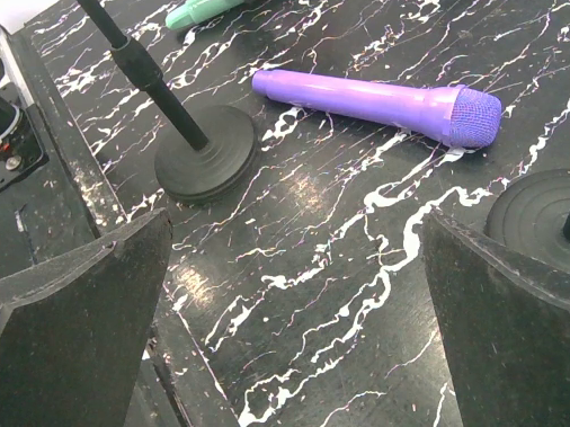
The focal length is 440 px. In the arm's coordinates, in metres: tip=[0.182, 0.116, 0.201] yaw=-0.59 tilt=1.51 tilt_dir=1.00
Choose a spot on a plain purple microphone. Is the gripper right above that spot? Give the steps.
Plain purple microphone: at (460, 116)
Spot straight below the gripper: (377, 353)
Offset right in the picture ~ 0.085 m
Offset up in the picture ~ 0.150 m
Picture right, in the arm's axes = (cos(yaw), sin(yaw)) = (cos(-0.59), sin(-0.59)) = (0.831, -0.556)
Picture up, in the arm's axes = (-sin(yaw), cos(yaw)) = (0.556, 0.831)
Move = offset right * picture right + offset up * picture up = 0.085 * (0.831, -0.556) + 0.150 * (0.556, 0.831) = (0.154, 0.077) m
New position = tip + move = (0.182, 0.116) + (0.154, 0.077) = (0.336, 0.193) m
Length of the move = sqrt(0.154**2 + 0.077**2) = 0.172 m
Lined up (within 0.02 m)? 0.172 >= 0.02, so no
